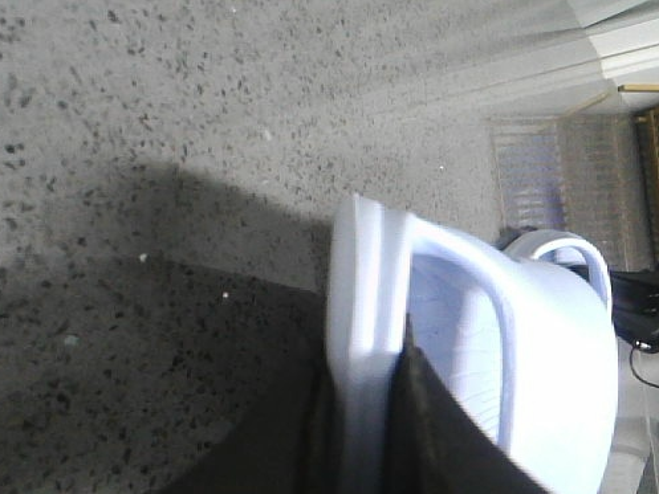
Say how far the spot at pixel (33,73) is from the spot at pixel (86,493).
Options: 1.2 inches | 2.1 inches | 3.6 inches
3.6 inches
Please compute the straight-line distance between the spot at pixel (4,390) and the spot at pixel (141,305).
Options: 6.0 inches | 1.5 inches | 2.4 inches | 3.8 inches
1.5 inches
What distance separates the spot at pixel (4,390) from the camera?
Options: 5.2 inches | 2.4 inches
5.2 inches
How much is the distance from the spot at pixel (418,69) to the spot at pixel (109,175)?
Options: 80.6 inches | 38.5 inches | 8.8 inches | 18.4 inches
8.8 inches
